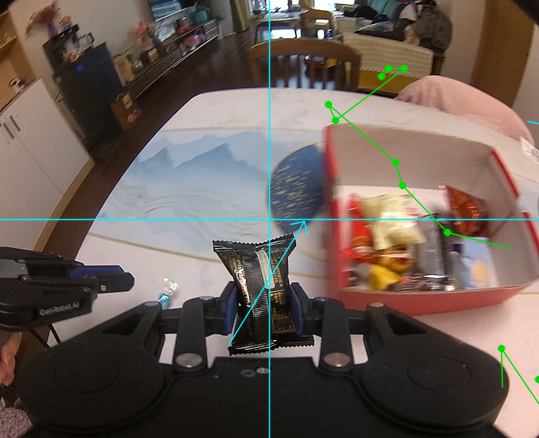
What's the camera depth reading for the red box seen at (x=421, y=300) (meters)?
0.184 m
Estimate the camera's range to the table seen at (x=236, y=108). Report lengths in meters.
0.537 m
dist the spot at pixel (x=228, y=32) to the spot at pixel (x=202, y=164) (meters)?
4.651 m
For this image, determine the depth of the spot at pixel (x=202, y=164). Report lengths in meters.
0.439 m
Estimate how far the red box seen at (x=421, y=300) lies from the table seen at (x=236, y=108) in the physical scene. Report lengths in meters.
0.534 m
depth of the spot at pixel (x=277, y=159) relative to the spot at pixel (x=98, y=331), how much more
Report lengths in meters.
0.360 m
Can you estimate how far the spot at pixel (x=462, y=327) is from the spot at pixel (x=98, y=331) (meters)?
0.362 m
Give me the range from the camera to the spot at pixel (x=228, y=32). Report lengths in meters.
3.504 m
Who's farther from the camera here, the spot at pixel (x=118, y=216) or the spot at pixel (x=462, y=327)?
the spot at pixel (x=118, y=216)
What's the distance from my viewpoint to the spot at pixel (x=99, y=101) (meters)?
1.639 m
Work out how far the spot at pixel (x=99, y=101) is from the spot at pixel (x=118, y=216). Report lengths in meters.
2.045 m
